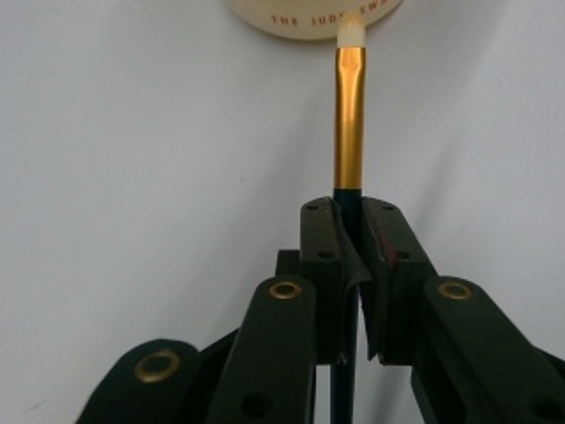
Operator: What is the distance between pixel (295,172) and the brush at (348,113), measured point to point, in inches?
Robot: approximately 2.7 inches
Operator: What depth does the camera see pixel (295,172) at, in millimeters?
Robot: approximately 164 millimeters
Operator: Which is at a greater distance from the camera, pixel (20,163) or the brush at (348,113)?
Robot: pixel (20,163)
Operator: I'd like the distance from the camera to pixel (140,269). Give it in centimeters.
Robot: approximately 16.6 centimeters
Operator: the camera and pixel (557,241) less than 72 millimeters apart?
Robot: no
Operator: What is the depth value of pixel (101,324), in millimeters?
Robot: approximately 163 millimeters
